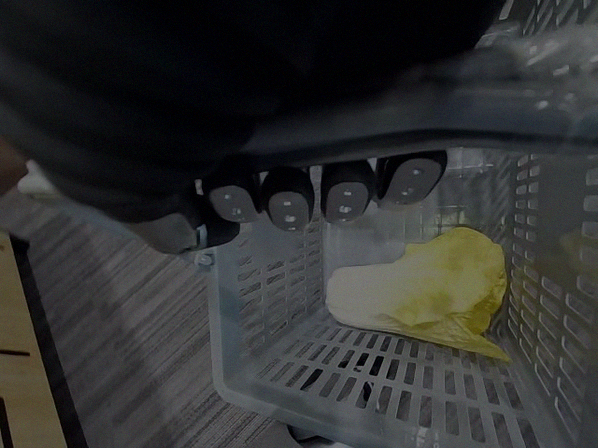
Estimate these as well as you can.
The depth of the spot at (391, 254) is 342 millimeters.
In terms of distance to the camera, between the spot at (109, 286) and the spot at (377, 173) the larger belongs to the spot at (109, 286).
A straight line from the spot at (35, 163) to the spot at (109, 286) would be 1092 millimeters long.
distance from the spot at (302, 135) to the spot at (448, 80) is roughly 33 millimeters
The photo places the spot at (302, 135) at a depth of 70 millimeters.
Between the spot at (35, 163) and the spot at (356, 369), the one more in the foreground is the spot at (35, 163).
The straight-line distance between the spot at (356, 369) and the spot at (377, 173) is 208 millimeters.
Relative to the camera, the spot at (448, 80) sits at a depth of 58 millimeters.
